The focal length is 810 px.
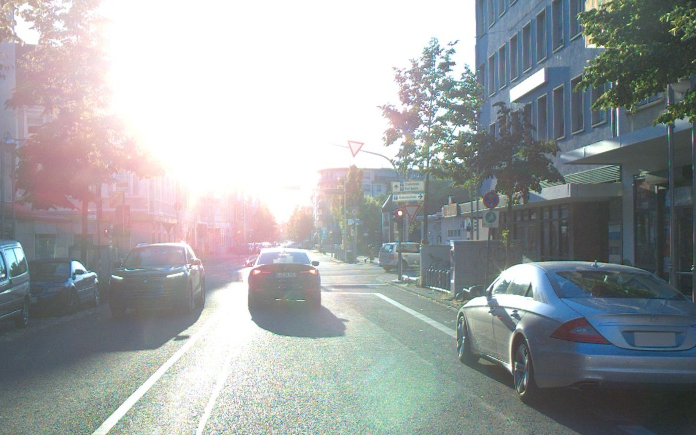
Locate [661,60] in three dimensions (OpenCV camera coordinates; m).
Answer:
(3.83, -1.82, 10.11)

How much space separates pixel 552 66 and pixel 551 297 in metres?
23.3

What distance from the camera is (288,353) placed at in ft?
37.9

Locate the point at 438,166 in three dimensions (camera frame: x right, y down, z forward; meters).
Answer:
(3.47, -1.89, 31.48)

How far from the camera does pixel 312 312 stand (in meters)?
18.8

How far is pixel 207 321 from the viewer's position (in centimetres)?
1682

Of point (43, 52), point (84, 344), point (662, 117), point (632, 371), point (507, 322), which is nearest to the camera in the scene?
point (632, 371)

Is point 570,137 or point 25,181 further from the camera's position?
point 570,137

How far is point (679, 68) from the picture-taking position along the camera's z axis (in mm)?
10135

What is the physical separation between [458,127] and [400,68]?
3186mm

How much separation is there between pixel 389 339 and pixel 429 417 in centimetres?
624

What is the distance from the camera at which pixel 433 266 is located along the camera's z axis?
29.5 metres

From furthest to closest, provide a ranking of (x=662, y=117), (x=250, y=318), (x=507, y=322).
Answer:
(x=250, y=318)
(x=662, y=117)
(x=507, y=322)

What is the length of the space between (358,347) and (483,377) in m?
2.92

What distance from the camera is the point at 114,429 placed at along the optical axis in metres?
6.59

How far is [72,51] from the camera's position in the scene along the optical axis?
992 inches

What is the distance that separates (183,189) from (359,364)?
68.8m

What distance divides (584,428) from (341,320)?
9.91 metres

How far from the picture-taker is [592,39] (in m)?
12.2

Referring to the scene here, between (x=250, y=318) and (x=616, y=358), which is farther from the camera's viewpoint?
(x=250, y=318)

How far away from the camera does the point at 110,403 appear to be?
306 inches

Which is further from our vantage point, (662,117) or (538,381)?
(662,117)

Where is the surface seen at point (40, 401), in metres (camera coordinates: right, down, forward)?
(-3.05, 1.74, 7.88)
